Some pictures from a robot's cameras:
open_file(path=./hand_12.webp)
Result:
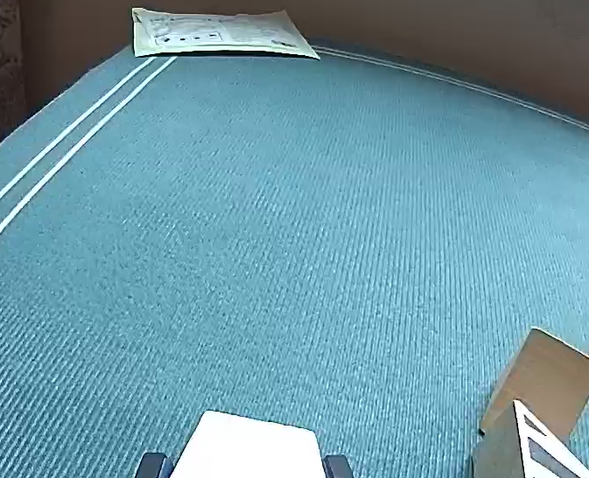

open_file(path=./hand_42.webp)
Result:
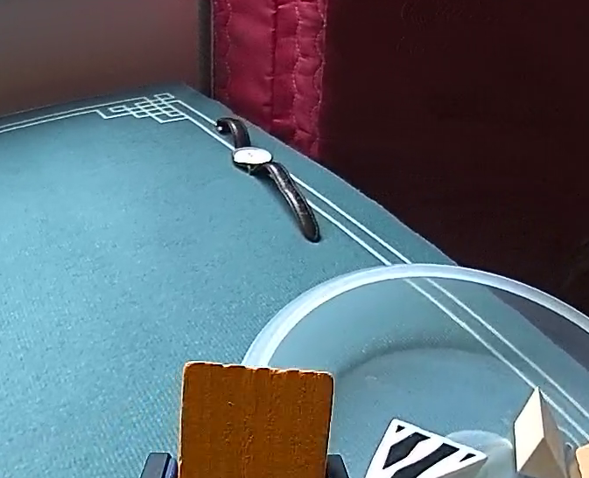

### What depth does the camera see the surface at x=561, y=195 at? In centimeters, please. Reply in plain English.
83.5 centimeters from the camera.

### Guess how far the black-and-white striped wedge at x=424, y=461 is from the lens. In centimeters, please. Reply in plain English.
It's roughly 17.9 centimeters from the lens.

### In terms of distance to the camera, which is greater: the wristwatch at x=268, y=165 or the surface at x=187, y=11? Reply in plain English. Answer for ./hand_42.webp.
I think the surface at x=187, y=11.

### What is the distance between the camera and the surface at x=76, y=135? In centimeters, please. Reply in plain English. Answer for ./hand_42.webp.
Approximately 43.2 centimeters.

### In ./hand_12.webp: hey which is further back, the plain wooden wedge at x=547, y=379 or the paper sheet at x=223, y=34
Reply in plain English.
The paper sheet is the more distant one.

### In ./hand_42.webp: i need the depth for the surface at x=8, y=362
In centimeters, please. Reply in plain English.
Maybe 22.2 centimeters.

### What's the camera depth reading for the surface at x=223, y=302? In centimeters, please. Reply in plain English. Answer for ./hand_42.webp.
The surface at x=223, y=302 sits about 28.2 centimeters away.

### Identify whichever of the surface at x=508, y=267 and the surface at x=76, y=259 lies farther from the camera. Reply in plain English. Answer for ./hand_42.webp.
That's the surface at x=508, y=267.

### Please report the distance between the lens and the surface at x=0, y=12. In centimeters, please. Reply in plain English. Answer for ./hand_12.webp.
Somewhere near 50.6 centimeters.

